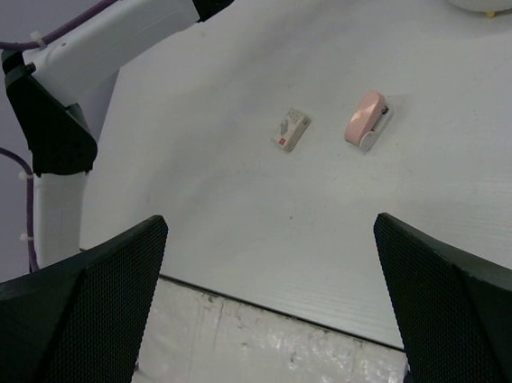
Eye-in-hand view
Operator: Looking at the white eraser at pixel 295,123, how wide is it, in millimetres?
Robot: 32 mm, roughly.
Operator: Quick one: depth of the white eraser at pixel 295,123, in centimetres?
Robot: The depth is 47.8 cm.
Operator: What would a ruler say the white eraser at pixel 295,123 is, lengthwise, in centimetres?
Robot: I'd guess 5.3 cm.
